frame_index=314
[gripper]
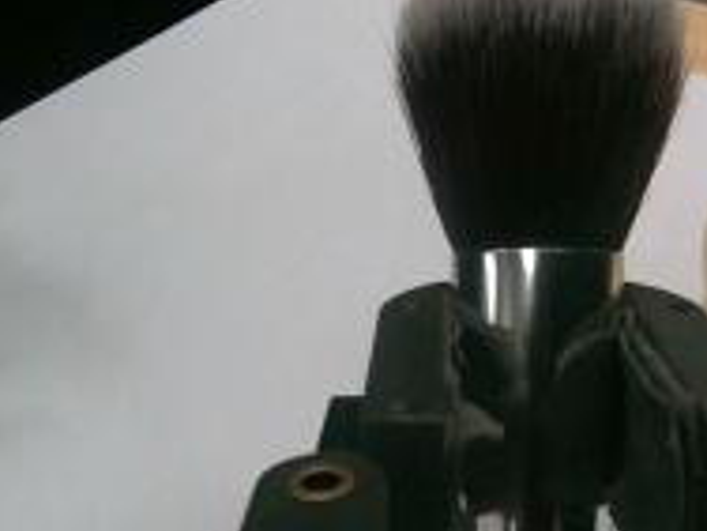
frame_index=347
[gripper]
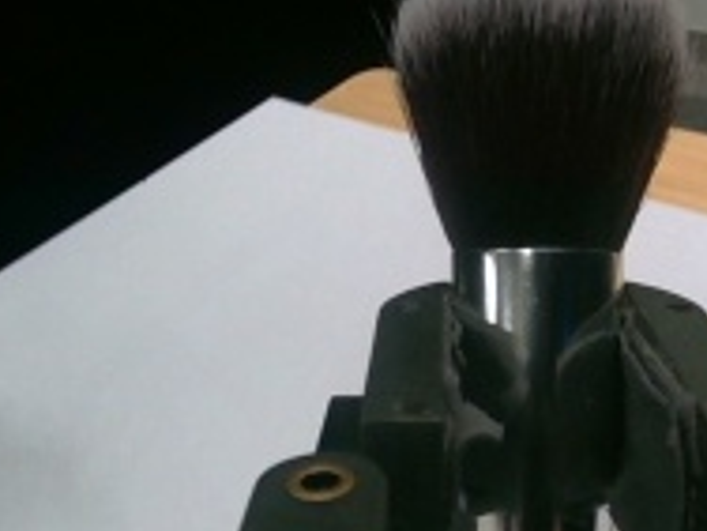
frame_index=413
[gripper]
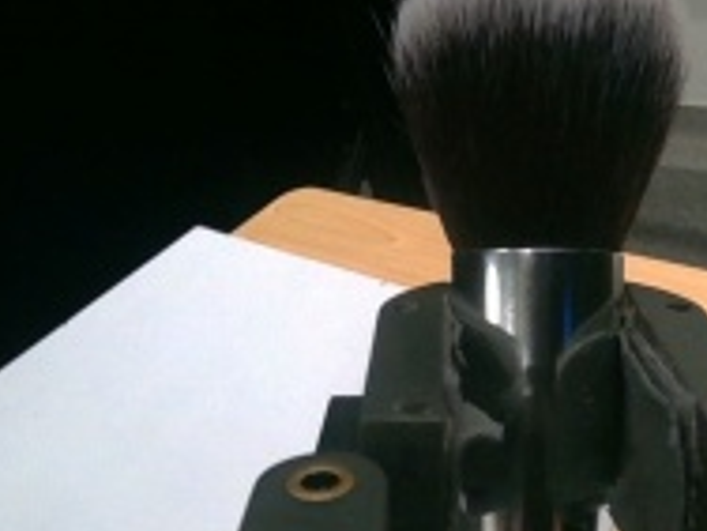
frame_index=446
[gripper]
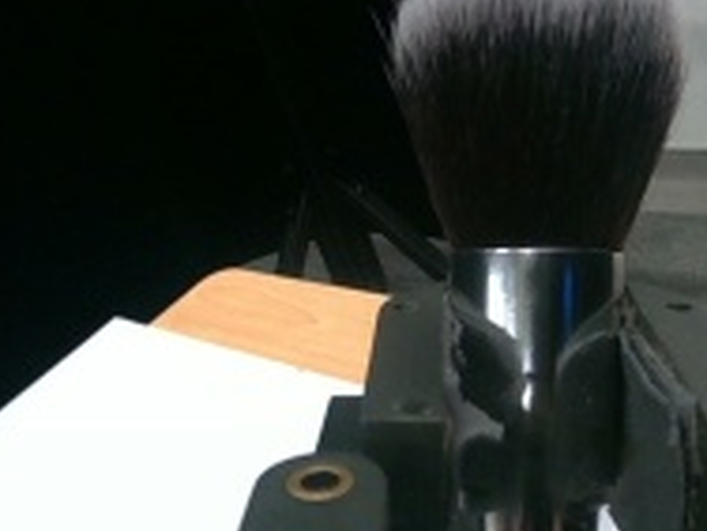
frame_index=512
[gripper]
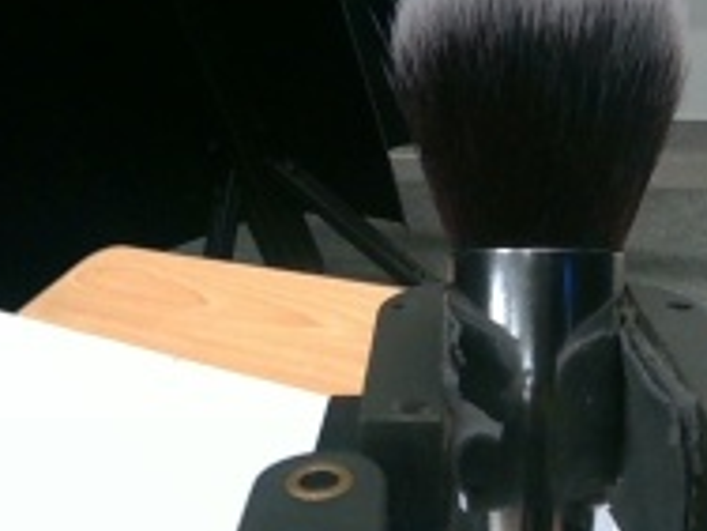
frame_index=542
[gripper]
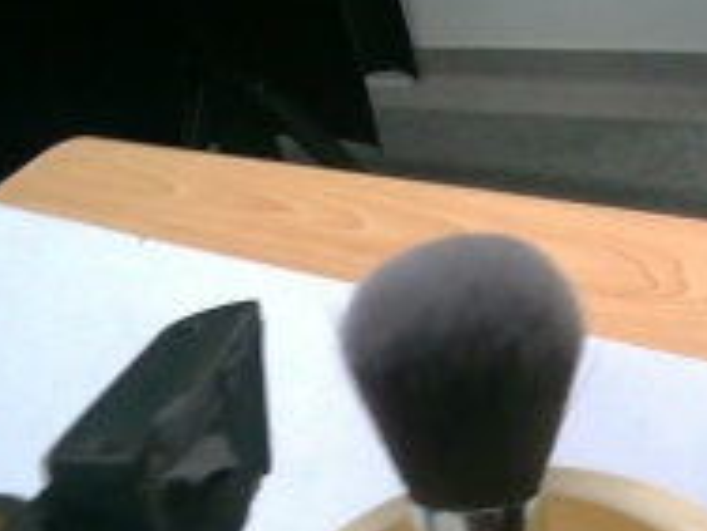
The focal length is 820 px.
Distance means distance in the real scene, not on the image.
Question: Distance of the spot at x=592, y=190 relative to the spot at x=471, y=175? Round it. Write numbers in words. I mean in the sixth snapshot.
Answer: Ten inches.

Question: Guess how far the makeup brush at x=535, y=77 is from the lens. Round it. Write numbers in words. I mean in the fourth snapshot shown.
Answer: Three inches.

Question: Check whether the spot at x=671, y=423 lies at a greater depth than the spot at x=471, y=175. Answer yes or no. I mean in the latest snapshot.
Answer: No.

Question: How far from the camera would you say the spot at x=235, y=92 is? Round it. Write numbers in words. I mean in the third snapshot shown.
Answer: Fifty-three inches.

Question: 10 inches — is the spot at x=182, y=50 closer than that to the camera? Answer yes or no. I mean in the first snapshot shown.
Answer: No.

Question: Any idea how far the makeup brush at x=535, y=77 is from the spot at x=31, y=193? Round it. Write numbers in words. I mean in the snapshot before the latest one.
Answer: Forty-eight inches.

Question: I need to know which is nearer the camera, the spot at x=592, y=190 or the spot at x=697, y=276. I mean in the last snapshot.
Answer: The spot at x=697, y=276.

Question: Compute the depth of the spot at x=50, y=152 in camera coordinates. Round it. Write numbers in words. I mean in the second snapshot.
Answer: Forty-five inches.

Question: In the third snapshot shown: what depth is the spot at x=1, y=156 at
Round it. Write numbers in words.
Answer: Forty-three inches.

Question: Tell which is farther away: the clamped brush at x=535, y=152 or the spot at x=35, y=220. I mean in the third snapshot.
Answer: The spot at x=35, y=220.

